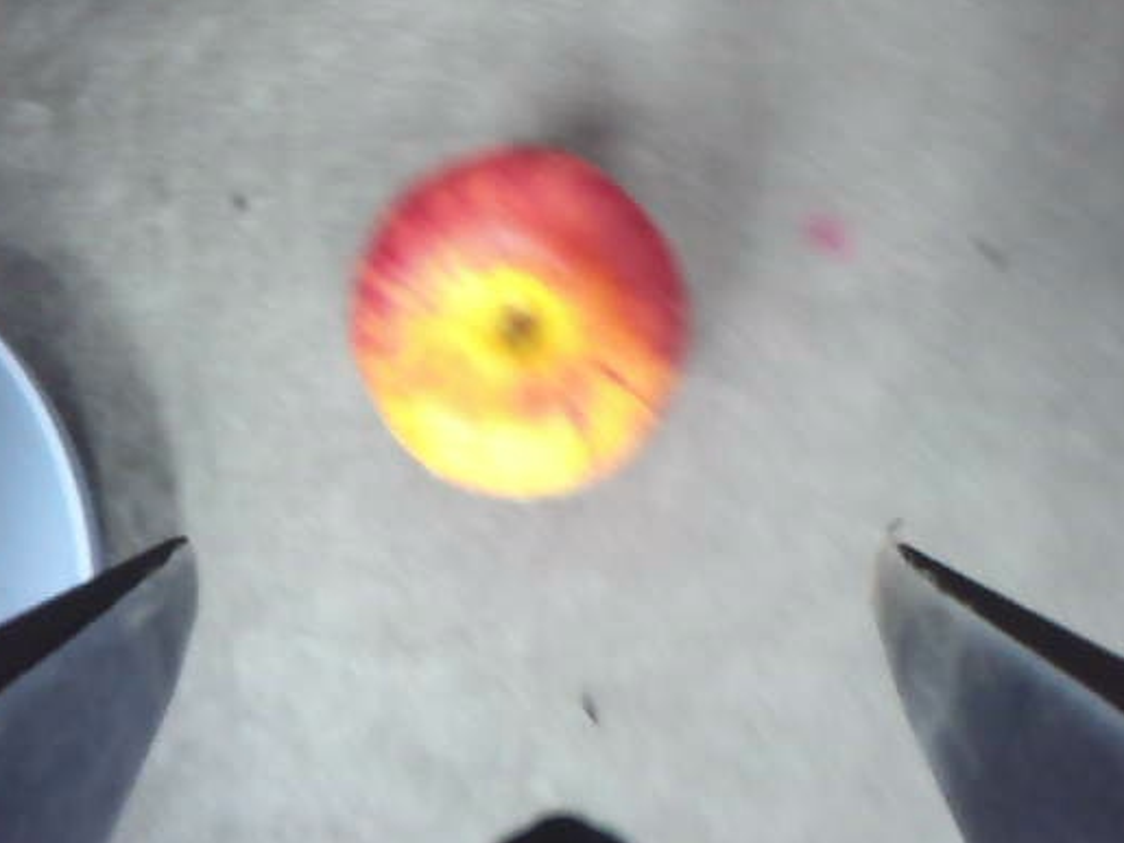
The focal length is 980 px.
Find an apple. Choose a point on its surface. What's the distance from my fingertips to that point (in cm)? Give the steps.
Where the fingertips would meet: pixel (546, 564), depth ≈ 13.4 cm
Apple: pixel (518, 302), depth ≈ 20.0 cm
Ahead = object depth - fingertip depth = 20.0 - 13.4 = 6.6 cm
Right of the fingertips ≈ -0.6 cm
Down from the fingertips ≈ -4.1 cm
Total distance = √(ahead² + right² + down²) = √(6.6² + (-0.6)² + (-4.1)²) = 7.8 cm
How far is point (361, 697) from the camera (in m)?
0.27
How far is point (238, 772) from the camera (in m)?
0.28
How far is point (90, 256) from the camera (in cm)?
29.2
